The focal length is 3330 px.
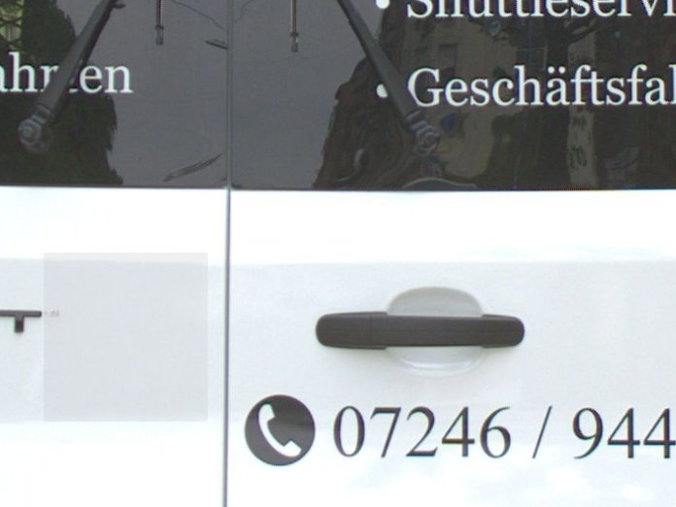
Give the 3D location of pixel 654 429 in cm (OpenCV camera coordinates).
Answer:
(36, 20, 378)

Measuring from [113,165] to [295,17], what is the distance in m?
0.28

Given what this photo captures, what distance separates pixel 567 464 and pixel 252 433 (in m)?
0.36

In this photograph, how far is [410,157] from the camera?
3.72 metres

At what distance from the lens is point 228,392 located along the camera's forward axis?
374 centimetres

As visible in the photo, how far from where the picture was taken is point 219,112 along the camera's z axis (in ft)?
12.4

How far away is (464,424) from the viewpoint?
12.4ft

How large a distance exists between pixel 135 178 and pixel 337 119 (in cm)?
25

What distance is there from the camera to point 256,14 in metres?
3.76

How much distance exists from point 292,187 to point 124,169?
0.69ft

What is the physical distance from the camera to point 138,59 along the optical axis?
12.5 ft

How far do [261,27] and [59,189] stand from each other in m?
0.29

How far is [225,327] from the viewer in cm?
375

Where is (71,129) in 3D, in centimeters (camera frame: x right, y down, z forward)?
(-30, -14, 374)

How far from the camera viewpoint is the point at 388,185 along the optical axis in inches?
148

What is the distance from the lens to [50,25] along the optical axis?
3773mm

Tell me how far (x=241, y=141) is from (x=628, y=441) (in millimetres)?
559

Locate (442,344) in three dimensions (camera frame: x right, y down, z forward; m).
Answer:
(0.12, 0.10, 3.76)
